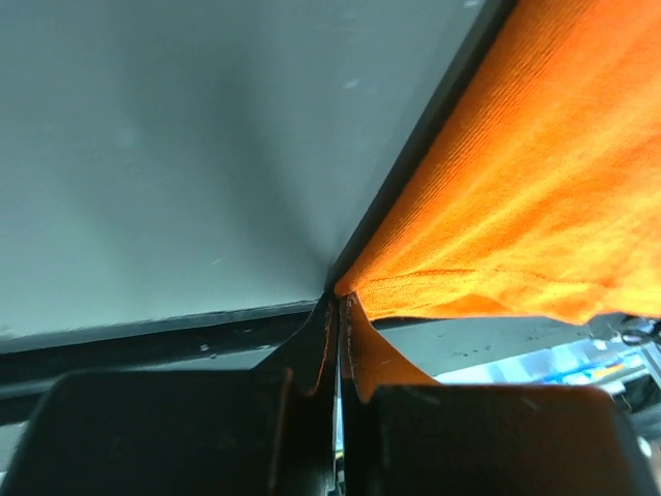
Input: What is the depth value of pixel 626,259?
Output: 6.5 in
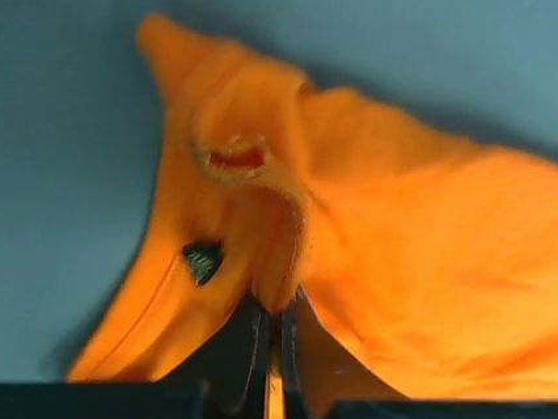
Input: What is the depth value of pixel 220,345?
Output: 3.7 in
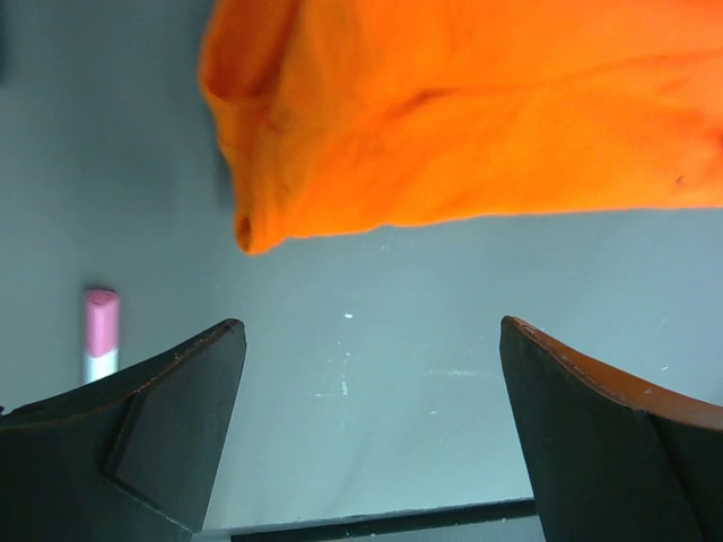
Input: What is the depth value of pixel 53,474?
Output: 2.4 in
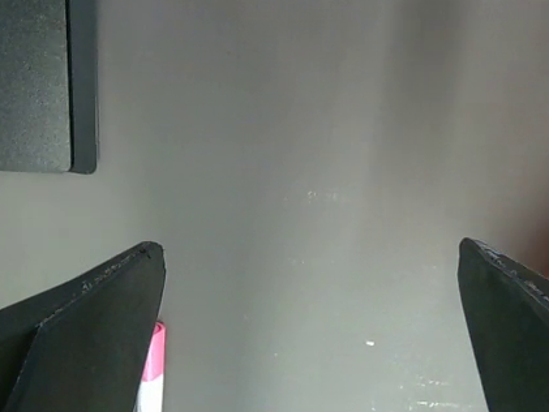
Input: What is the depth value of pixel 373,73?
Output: 8.3 in
